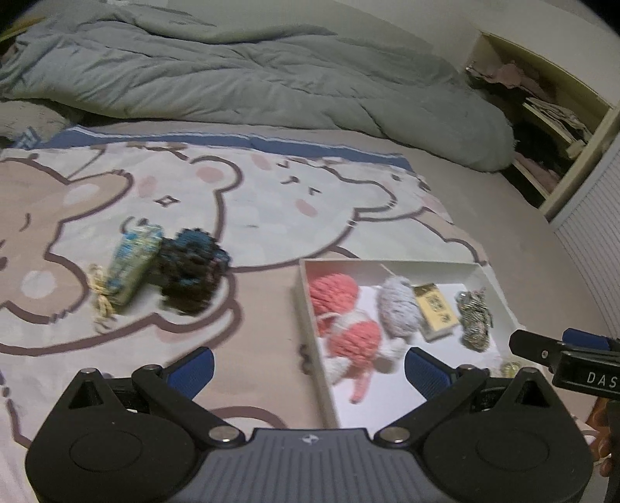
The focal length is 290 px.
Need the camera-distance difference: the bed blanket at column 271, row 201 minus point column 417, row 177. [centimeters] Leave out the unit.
-18.5
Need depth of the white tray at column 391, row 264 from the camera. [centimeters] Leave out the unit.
37.2
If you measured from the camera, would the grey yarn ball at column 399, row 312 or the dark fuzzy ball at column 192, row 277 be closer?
dark fuzzy ball
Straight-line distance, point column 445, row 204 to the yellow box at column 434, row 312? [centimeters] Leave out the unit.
40.5
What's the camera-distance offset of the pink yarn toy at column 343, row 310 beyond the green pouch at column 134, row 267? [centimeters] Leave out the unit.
7.1
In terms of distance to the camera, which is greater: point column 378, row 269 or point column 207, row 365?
point column 378, row 269
